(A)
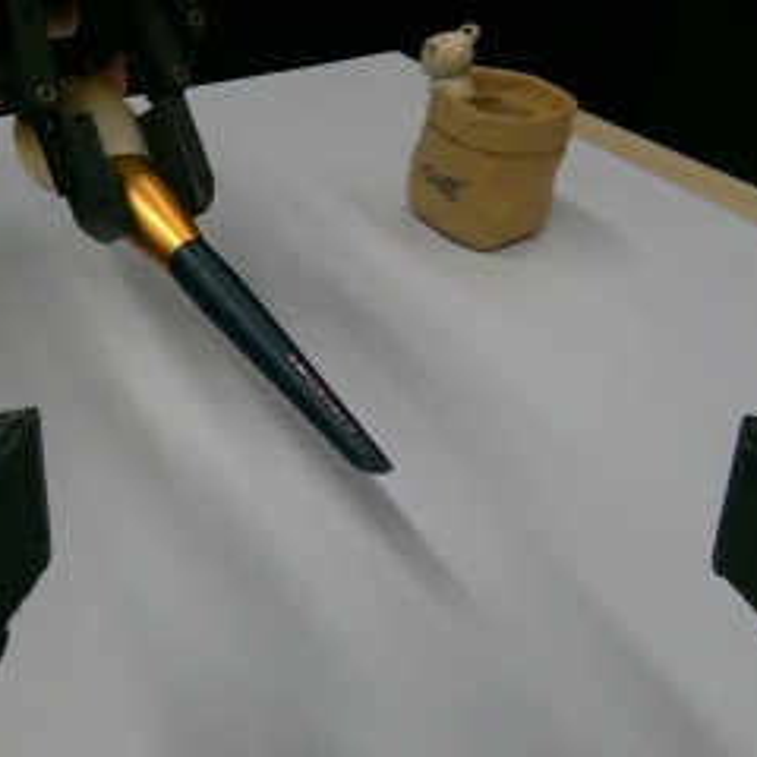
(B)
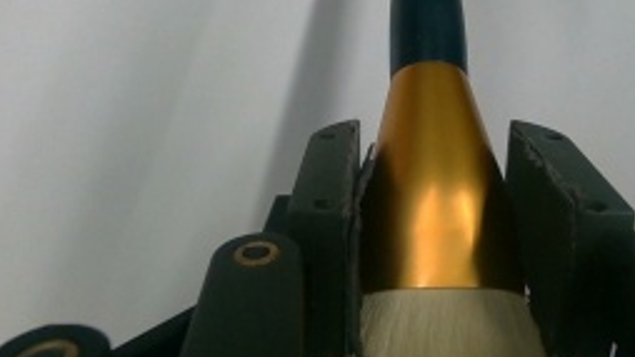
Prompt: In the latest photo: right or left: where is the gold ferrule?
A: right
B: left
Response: A

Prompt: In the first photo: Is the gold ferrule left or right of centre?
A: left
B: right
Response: A

